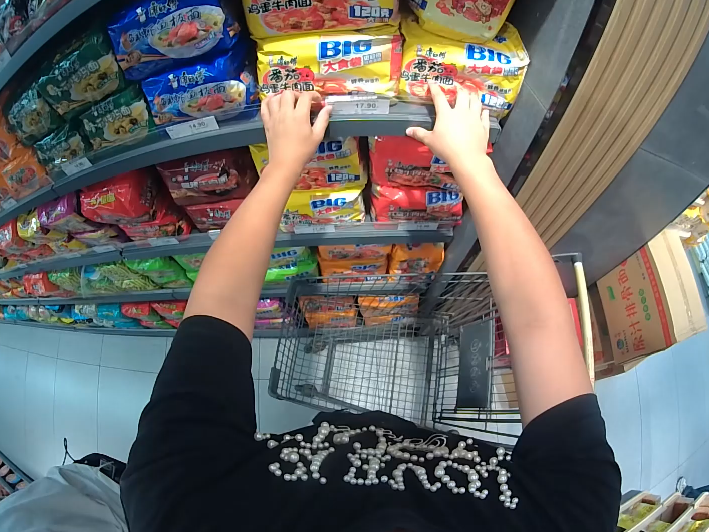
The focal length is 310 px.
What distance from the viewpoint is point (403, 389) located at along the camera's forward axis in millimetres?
1060

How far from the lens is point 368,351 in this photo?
3.785ft

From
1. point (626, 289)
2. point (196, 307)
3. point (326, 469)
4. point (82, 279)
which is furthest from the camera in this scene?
point (82, 279)

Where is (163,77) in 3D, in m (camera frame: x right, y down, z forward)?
(-0.287, -0.290, 0.333)

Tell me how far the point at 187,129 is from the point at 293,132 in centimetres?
21.3

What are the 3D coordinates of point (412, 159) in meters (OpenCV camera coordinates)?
(0.111, -0.205, 0.561)

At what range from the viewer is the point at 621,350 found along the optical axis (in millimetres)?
817

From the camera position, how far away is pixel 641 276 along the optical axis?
73.3 centimetres

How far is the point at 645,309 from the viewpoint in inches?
27.99

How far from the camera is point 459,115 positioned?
0.40m

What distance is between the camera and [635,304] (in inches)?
30.23

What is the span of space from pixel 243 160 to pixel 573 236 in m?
0.86

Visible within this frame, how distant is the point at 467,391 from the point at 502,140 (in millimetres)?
722

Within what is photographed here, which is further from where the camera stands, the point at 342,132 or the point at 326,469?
the point at 342,132

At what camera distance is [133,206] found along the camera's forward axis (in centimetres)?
56.5

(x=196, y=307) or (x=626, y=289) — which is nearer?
(x=196, y=307)

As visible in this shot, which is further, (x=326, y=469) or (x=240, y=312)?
(x=240, y=312)

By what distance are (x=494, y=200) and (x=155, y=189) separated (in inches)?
29.11

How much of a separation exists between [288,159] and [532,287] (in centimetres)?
35.4

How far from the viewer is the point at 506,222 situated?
0.32 metres

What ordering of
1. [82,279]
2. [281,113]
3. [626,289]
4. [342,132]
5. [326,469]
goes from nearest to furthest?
[326,469] < [281,113] < [342,132] < [626,289] < [82,279]

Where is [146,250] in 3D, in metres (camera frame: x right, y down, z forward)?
(-0.666, -0.060, 0.825)

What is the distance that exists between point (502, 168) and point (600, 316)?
38.75 inches
